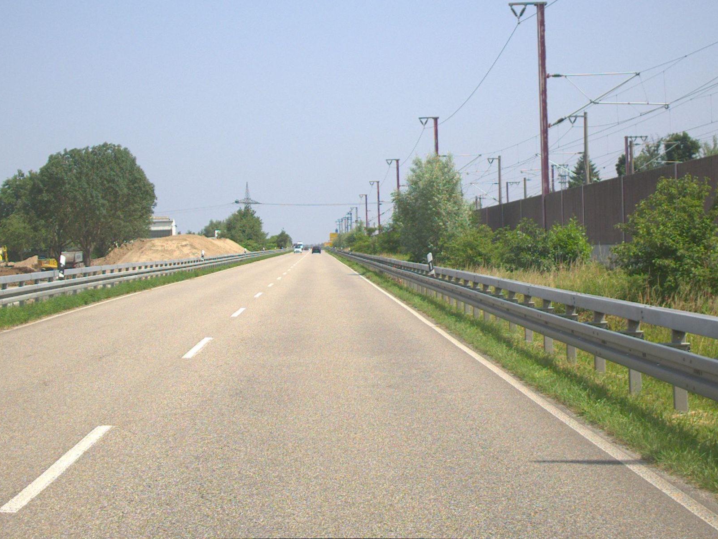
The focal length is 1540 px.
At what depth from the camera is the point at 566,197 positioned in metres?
65.2

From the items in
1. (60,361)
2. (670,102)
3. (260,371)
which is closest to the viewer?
(260,371)

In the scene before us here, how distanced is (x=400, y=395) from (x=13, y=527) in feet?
25.4

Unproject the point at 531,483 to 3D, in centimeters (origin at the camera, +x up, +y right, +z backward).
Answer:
(-138, 112, -1002)

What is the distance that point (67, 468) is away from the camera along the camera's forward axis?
34.0 feet

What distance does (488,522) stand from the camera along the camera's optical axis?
859 cm

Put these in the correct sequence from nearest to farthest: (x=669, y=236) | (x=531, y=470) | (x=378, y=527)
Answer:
(x=378, y=527), (x=531, y=470), (x=669, y=236)

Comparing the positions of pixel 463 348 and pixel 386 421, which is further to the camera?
pixel 463 348

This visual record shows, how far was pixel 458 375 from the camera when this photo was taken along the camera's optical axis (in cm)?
1824

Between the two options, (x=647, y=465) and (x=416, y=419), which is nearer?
(x=647, y=465)

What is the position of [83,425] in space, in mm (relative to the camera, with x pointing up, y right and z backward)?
(-1296, -2313, -12873)

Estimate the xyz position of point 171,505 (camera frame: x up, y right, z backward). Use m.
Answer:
(-1.39, -1.11, -9.08)

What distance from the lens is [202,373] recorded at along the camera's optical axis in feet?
59.4

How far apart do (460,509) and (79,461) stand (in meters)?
3.10

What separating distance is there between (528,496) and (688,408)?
4918mm

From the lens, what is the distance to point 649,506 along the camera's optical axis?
9163mm

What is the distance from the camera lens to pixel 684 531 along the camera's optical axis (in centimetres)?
829

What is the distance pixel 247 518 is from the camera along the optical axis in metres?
8.63

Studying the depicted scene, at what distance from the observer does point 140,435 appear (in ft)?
40.2

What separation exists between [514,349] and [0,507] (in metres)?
12.7

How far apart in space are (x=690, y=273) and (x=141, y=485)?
1936 centimetres

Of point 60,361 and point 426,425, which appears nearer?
point 426,425

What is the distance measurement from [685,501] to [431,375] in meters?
8.69
